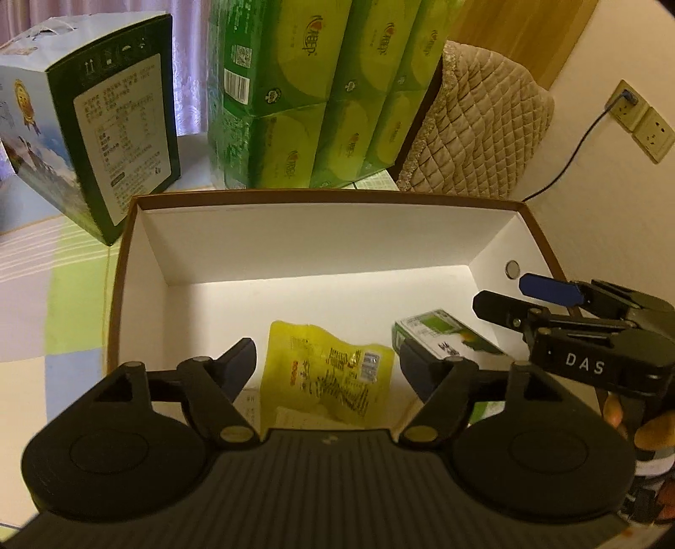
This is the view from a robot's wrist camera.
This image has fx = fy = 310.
Question: Along the viewing direction, how far away is the point at [222, 110]? In centimeters, please.
Answer: 23.7

Question: Along the viewing direction, how far away is the point at [360, 15]? In centimeters, please.
Answer: 19.1

Question: Along the viewing direction, how far away is the point at [404, 257]? In centimeters, please.
Answer: 31.3

